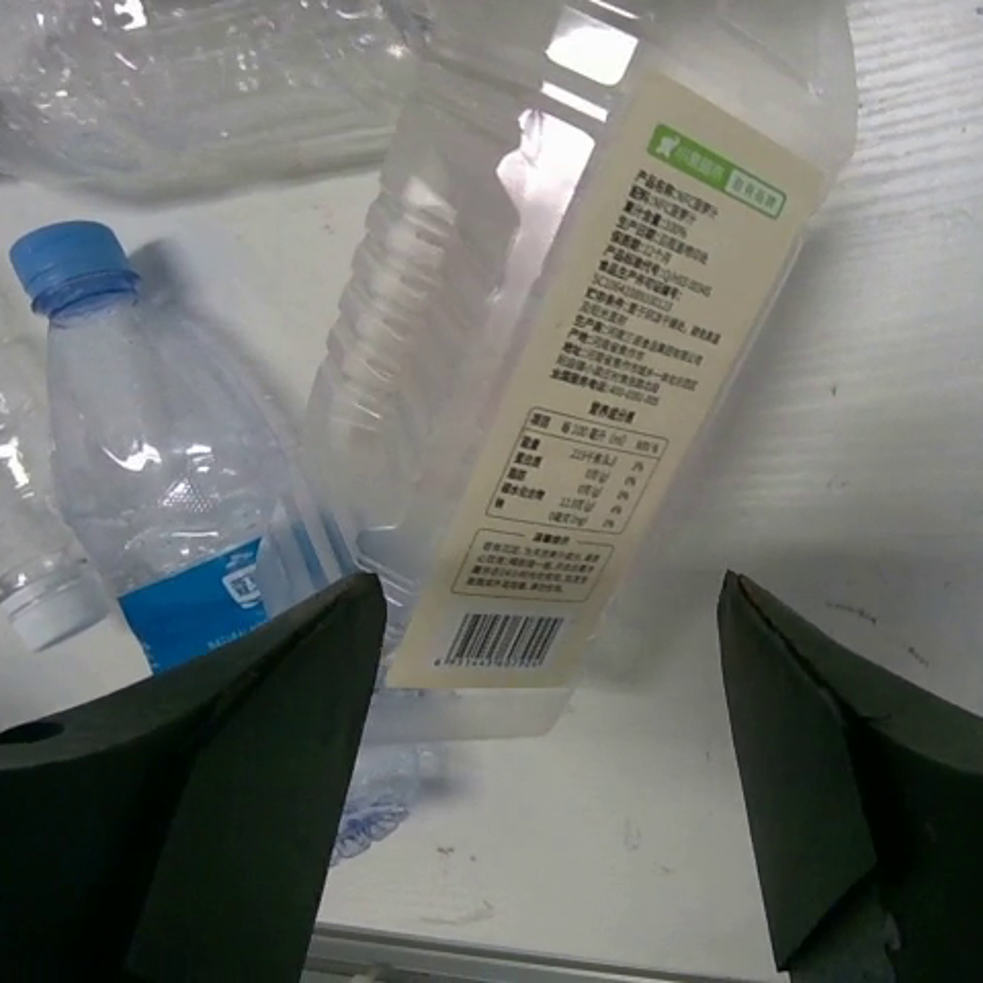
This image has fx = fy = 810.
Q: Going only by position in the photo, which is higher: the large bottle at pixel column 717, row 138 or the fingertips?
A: the large bottle at pixel column 717, row 138
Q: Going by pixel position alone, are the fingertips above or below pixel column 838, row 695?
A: above
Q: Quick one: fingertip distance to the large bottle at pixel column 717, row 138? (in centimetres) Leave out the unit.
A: 8.8
